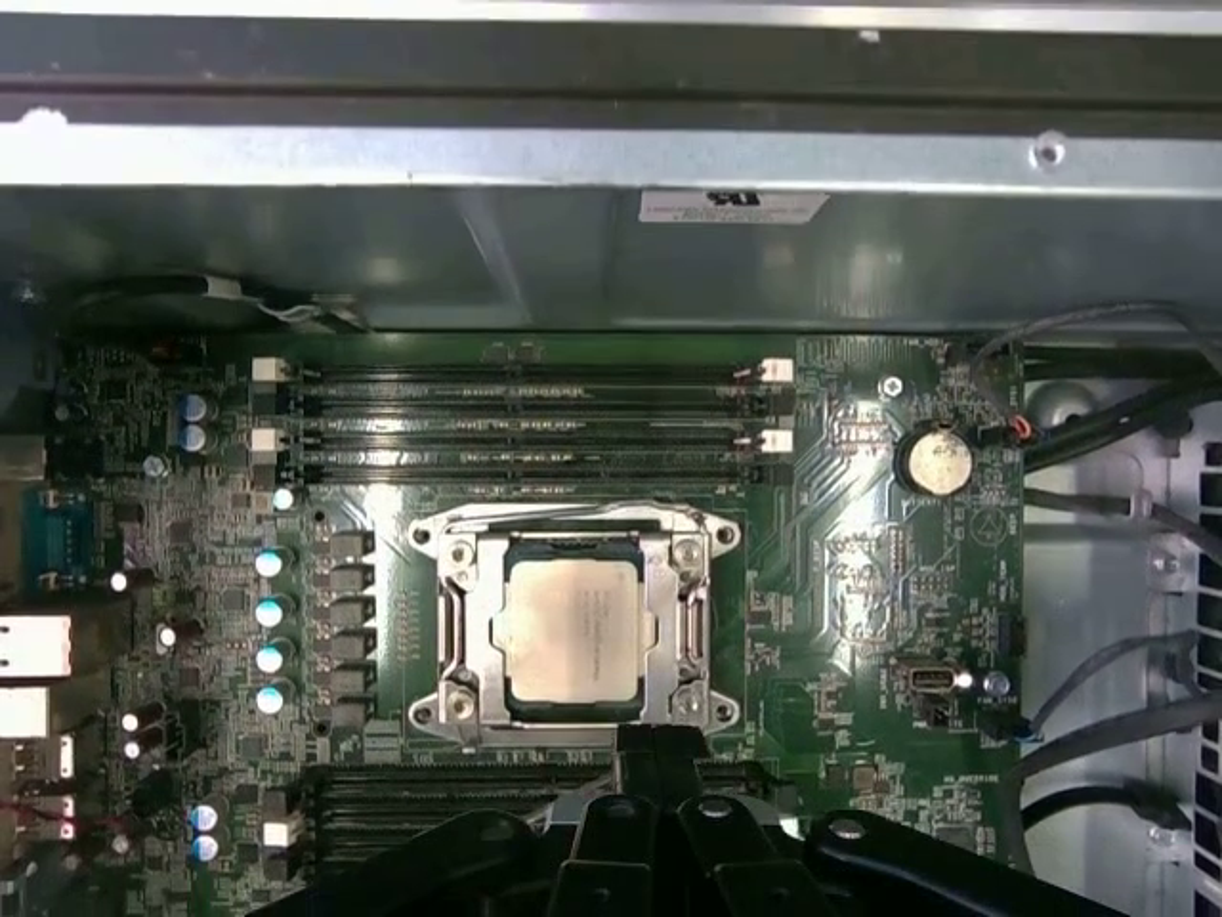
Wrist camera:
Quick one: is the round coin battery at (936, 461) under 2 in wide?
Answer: yes
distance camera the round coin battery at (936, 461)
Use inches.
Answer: about 9.3 in
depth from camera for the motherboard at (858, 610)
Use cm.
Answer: about 24.3 cm
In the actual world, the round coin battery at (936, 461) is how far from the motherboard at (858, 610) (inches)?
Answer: about 2.1 in
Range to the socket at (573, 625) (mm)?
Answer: about 232 mm
